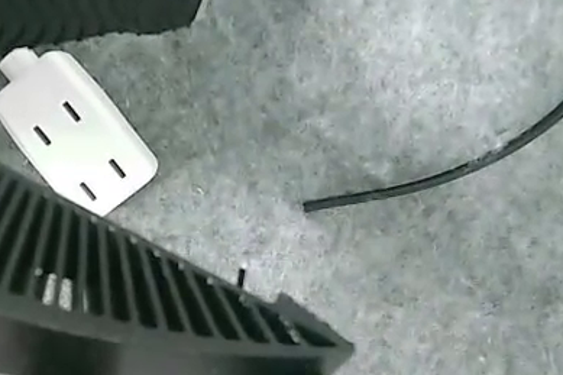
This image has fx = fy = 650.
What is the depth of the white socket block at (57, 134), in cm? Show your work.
Physical span ≈ 3.2 cm
Edges: (28, 158), (107, 95)
Apparent span = √((107 − 28)² + (158 − 95)²) = 101 px
Depth = focal length × physical span / apparent span = 650 × 3.2 / 101 = 20.6 cm
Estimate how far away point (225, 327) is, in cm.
10.1
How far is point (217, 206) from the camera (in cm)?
23.4
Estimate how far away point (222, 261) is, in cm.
24.0
